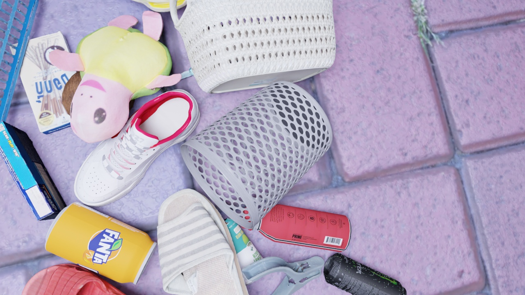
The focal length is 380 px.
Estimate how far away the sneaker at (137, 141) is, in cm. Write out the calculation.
Opposite edges: (79, 200), (190, 94)
Actual size across the line of sight ≈ 23.6 cm
Size in the image = √((190 - 79)² + (200 - 94)²) = 153 px
Distance from the camera = focal length × actual size / size in the image = 380 × 23.6 / 153 = 58.6 cm
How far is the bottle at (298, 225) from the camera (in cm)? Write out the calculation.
Opposite edges: (256, 225), (349, 240)
Actual size across the line of sight ≈ 15.6 cm
Size in the image = √((349 - 256)² + (240 - 225)²) = 94 px
Distance from the camera = focal length × actual size / size in the image = 380 × 15.6 / 94 = 63.1 cm
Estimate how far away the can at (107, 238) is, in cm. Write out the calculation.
Opposite edges: (53, 221), (147, 263)
Actual size across the line of sight ≈ 15.3 cm
Size in the image = √((147 - 53)² + (263 - 221)²) = 103 px
Distance from the camera = focal length × actual size / size in the image = 380 × 15.3 / 103 = 56.4 cm
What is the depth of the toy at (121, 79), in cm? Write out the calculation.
Opposite edges: (68, 112), (180, 74)
Actual size across the line of sight ≈ 17.7 cm
Size in the image = √((180 - 68)² + (112 - 74)²) = 118 px
Distance from the camera = focal length × actual size / size in the image = 380 × 17.7 / 118 = 57.0 cm
